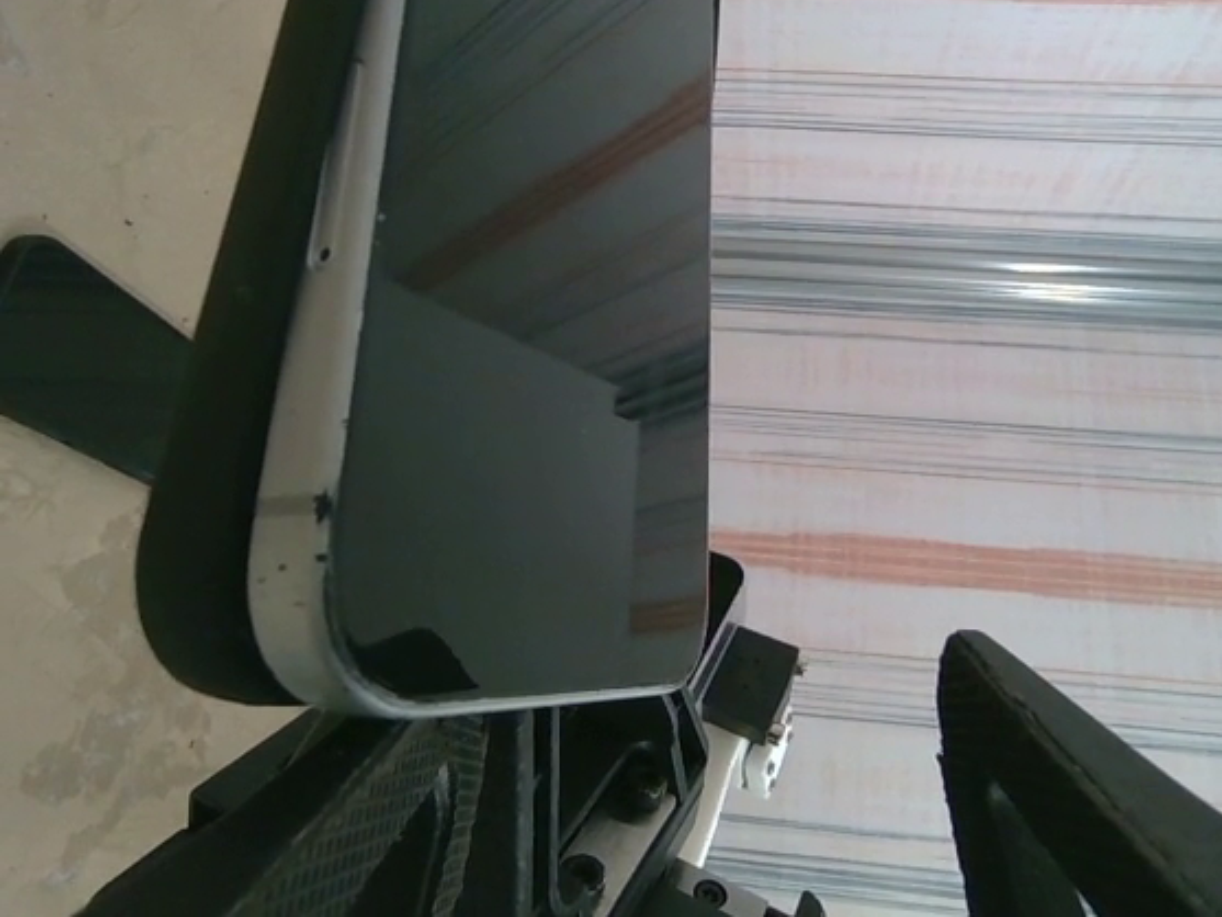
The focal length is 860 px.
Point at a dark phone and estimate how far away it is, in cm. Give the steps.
Pixel: (91, 363)
Opposite edges: (43, 434), (116, 284)
Apparent size = √((116 − 43)² + (434 − 284)²) = 167 px
Physical size ≈ 7.4 cm
Depth = focal length × physical size ÷ apparent size = 860 × 7.4 ÷ 167 = 38.1 cm
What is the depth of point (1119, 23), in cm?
51.2
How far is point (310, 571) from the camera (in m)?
0.06
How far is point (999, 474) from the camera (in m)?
0.69
